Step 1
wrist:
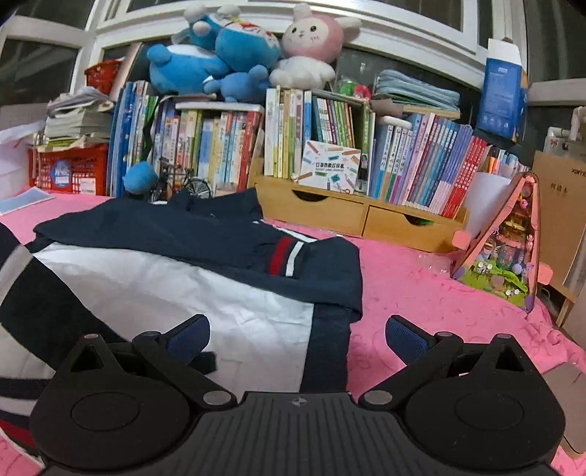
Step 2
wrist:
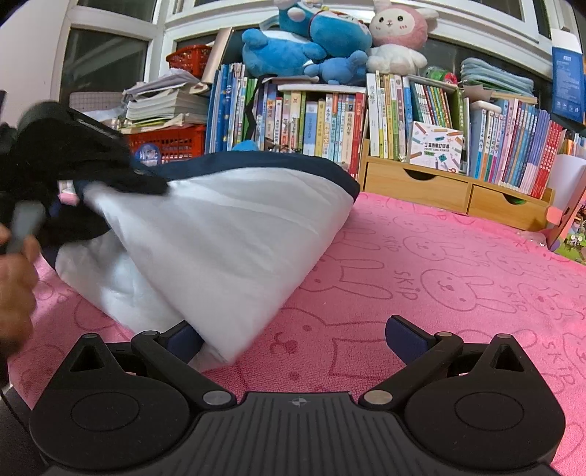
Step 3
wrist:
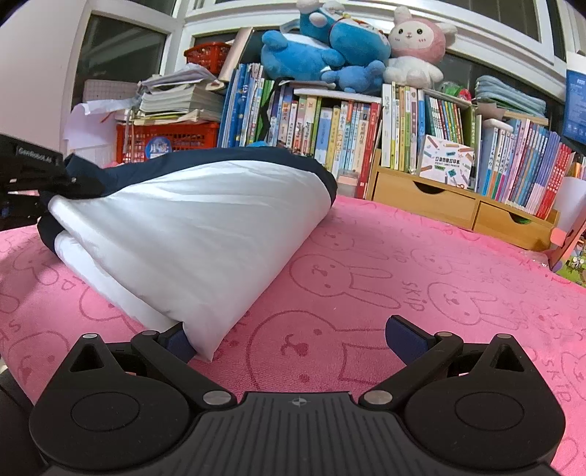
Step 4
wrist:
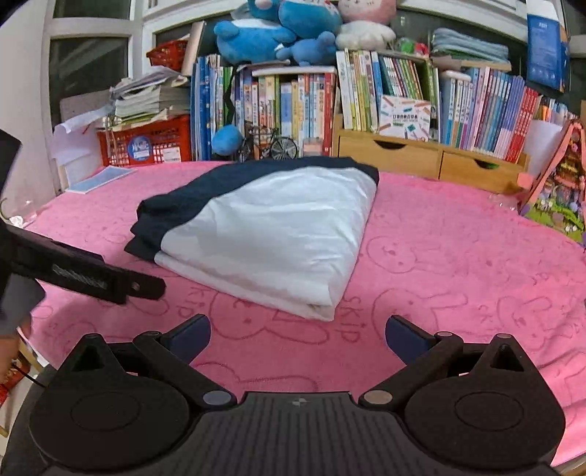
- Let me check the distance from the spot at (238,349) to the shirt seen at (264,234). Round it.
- Roughly 5 inches.
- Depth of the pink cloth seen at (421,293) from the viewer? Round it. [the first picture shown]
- Roughly 15 inches from the viewpoint.
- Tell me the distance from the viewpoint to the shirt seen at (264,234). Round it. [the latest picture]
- Roughly 10 inches.
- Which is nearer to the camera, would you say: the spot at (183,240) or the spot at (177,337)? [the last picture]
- Should be the spot at (177,337).
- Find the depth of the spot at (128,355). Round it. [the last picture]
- 3 inches, roughly.
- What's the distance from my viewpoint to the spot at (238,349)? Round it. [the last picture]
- Close to 7 inches.
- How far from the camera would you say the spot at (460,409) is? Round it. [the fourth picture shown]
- Maybe 2 inches.
